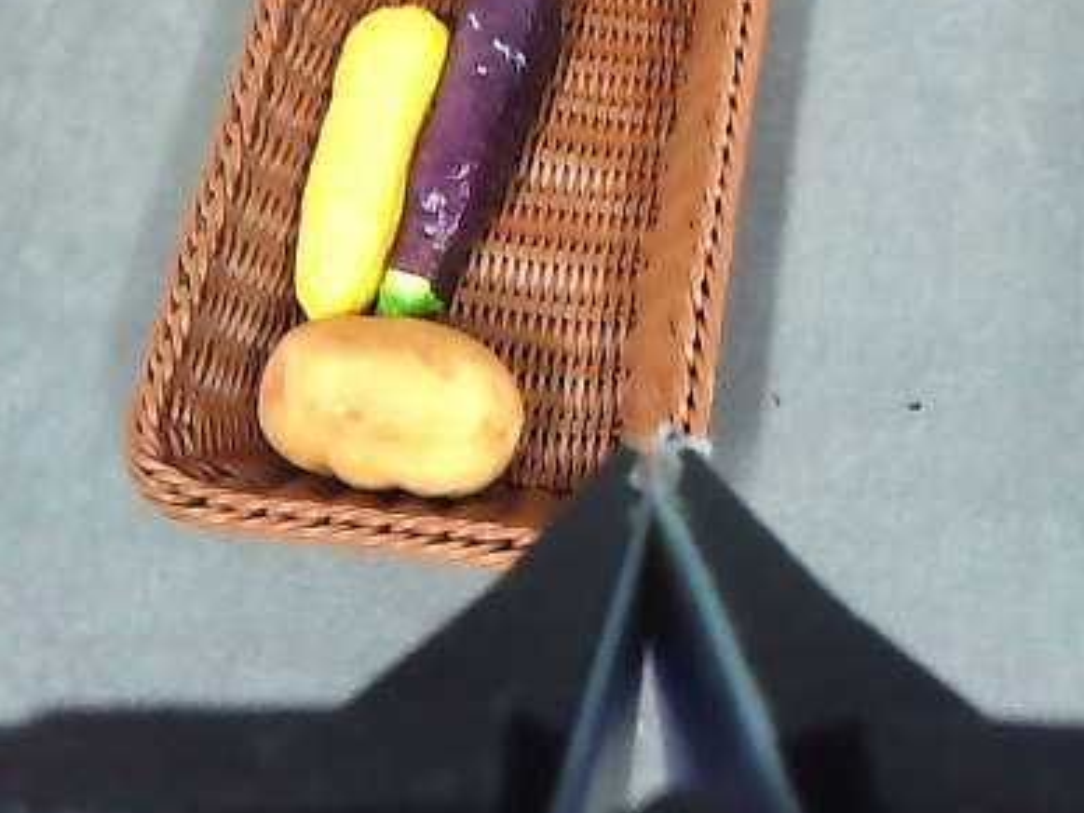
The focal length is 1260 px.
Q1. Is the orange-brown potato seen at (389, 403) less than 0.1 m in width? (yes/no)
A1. yes

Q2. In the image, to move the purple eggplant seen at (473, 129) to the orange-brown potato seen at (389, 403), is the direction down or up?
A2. down

